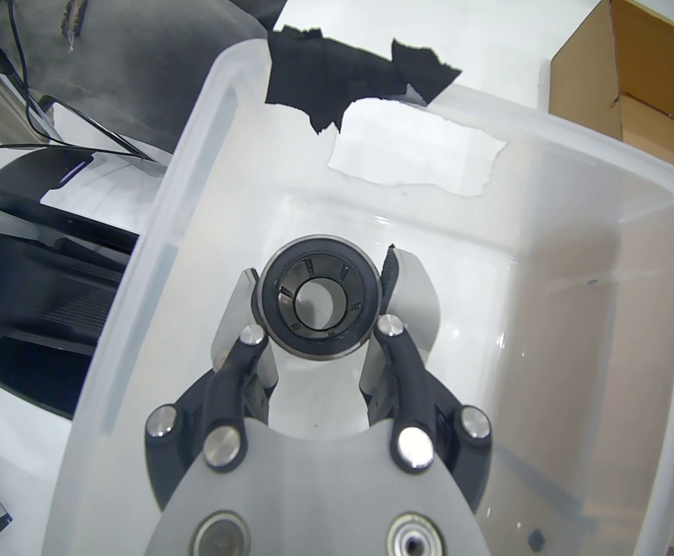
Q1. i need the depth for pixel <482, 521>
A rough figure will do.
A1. 14 cm

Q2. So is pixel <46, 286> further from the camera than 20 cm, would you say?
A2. yes

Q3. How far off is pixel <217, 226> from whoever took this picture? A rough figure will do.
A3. 17 cm

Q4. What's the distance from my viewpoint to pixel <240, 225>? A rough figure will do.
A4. 18 cm

